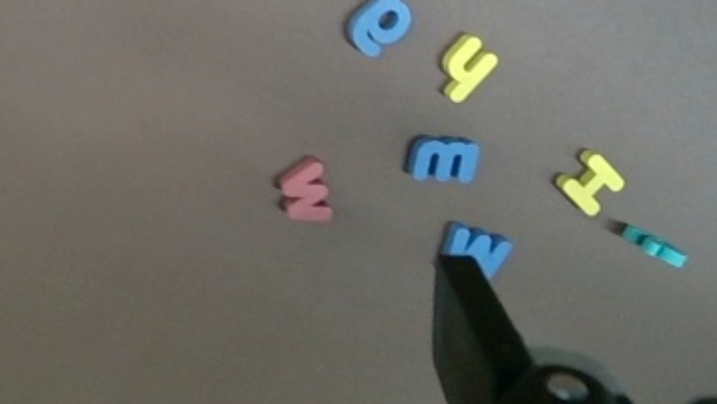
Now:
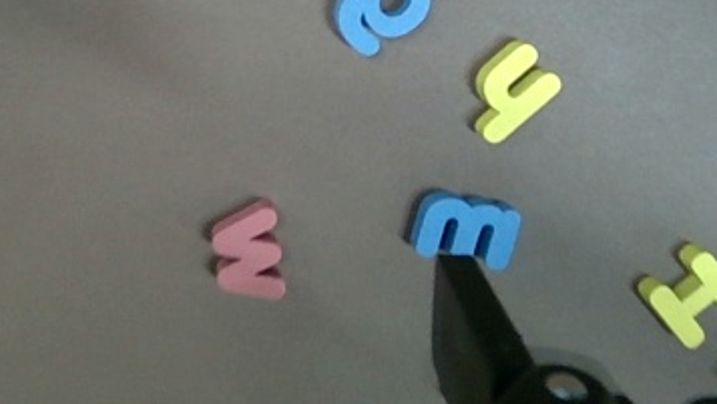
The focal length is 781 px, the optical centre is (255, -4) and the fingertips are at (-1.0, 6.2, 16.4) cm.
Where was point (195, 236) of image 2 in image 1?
[268, 185]
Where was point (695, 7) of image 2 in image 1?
[579, 0]
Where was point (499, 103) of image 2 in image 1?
[459, 76]
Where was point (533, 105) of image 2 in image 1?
[480, 75]
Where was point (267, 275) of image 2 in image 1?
[319, 206]
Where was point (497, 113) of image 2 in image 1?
[458, 83]
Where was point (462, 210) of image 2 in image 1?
[441, 147]
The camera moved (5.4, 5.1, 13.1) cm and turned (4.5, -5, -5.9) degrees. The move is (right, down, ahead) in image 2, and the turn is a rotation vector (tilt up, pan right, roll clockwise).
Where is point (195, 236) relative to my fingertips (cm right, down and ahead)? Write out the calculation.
In image 1: (268, 185)
Lens distortion: small
Without the rotation = (268, 185) rotated by (-4.5, 5, 5.9) degrees = (314, 256)
Shift in x = 314 - 195 = 119 px
Pixels from centre = 314 - 255 = 59 px
Depth = (focal length · move right - pixels from centre · move ahead) / shift = (781 · 5.4 - 59 · 13.1) / 119 = (4217.4 - 772.9) / 119 = 3444.5 / 119 = 28.9 cm
Right of the camera = (x - centre x) · depth / focal length = (195 - 255) · 28.9 / 781 = -2.2 cm
Down from the camera = (y - centre y) · depth / focal length = (236 - (-4)) · 28.9 / 781 = 8.9 cm
From the fingertips = (right, down, depth) - fingertips = (-2.2, 8.9, 28.9) - (-1.0, 6.2, 16.4) = (-1.2, 2.7, 12.5) cm
Between the fingers? no
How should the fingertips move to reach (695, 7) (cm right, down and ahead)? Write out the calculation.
In image 1: (579, 0)
Lens distortion: small
Without the rotation = (579, 0) rotated by (-4.5, 5, 5.9) degrees = (659, 101)
Shift in y = 101 - 7 = 94 px
Pixels from centre = 101 - (-4) = 105 px
Depth = (focal length · move down - pixels from centre · move ahead) / shift = (781 · 5.1 - 105 · 13.1) / 94 = (3983.1 - 1375.5) / 94 = 2607.6 / 94 = 27.7 cm
Right of the camera ≈ 15.8 cm
Down from the camera ≈ 0.4 cm
From the fingertips = (right, down, depth) - fingertips = (15.8, 0.4, 27.7) - (-1.0, 6.2, 16.4) = (16.8, -5.8, 11.3) cm
Between the fingers? no
